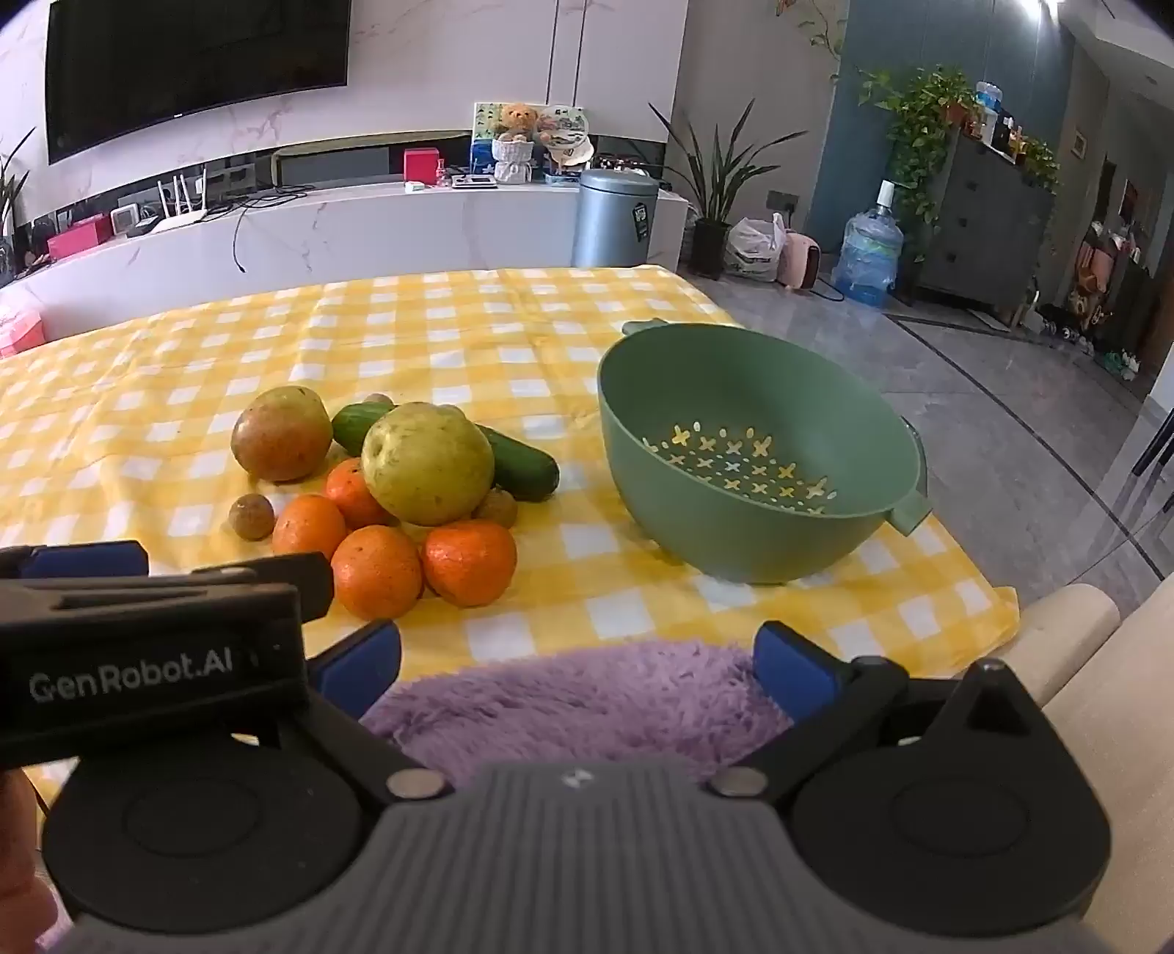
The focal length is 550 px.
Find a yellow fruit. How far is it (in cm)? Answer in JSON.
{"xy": [425, 459], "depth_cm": 24.3}
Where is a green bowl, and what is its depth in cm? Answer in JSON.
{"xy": [756, 459], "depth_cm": 38.2}
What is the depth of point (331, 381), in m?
0.41
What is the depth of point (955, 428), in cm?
134.0
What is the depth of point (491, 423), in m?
0.38
